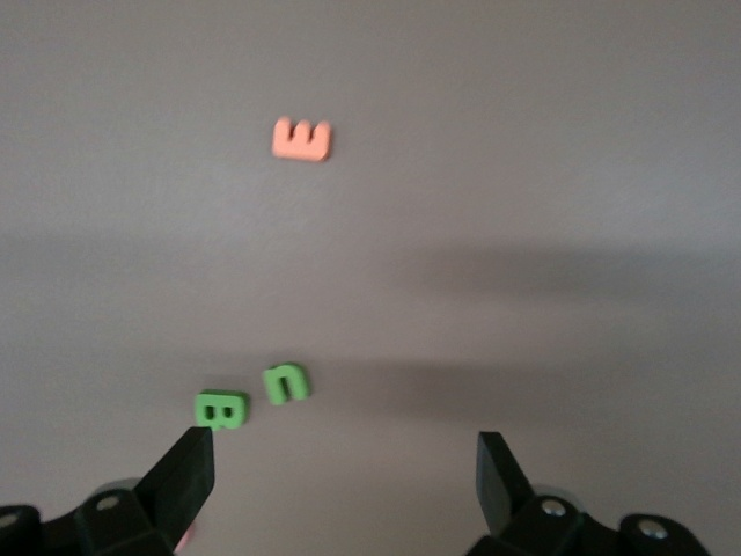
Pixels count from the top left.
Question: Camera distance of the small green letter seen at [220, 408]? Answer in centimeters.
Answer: Approximately 28 cm.

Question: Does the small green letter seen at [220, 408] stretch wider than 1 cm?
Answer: yes

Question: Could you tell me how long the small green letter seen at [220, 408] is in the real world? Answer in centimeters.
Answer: 3 cm, roughly.

